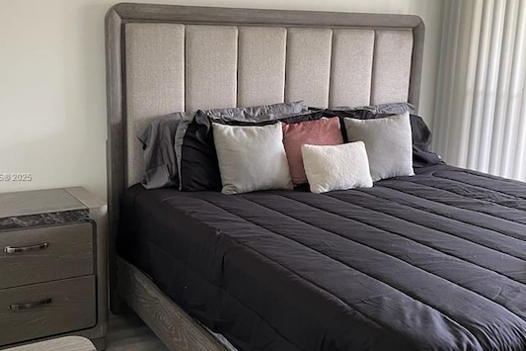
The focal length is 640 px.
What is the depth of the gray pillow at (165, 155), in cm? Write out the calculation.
Edges: (168, 114), (153, 189)
True size ≈ 35.4 cm
Size in pixels = √((168 - 153)² + (189 - 114)²) = 76 px
Distance from the camera = focal length × true size / size in pixels = 640 × 35.4 / 76 = 298.1 cm
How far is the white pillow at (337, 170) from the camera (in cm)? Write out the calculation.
Edges: (304, 167), (369, 167)
True size ≈ 30.6 cm
Size in pixels = 369 - 304 = 65 px
Distance from the camera = focal length × true size / size in pixels = 640 × 30.6 / 65 = 301.3 cm
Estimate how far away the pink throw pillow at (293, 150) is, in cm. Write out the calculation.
Edges: (305, 120), (305, 185)
True size ≈ 31.2 cm
Size in pixels = 185 - 120 = 65 px
Distance from the camera = focal length × true size / size in pixels = 640 × 31.2 / 65 = 307.2 cm
